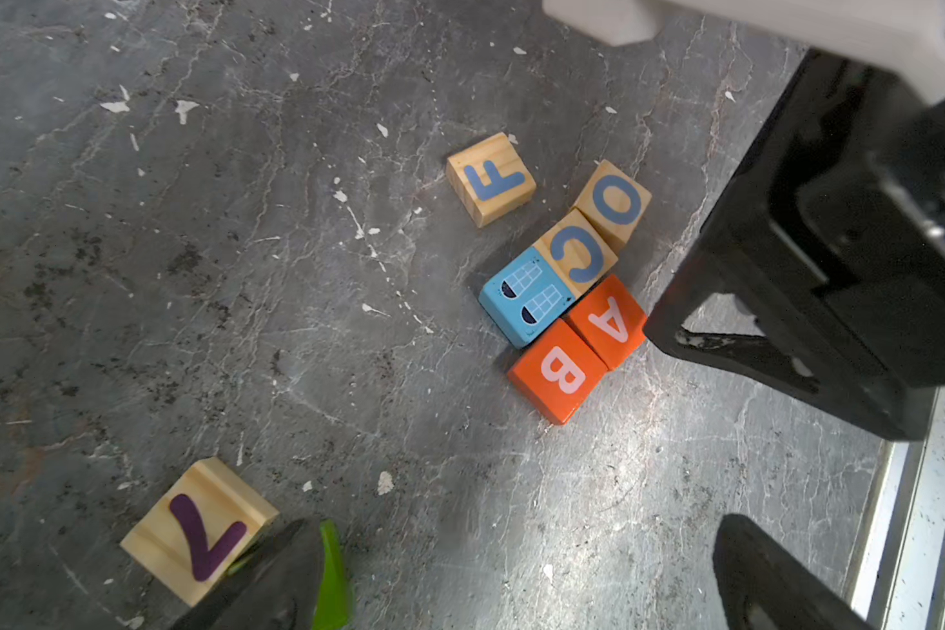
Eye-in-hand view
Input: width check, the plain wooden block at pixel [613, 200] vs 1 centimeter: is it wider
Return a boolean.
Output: True
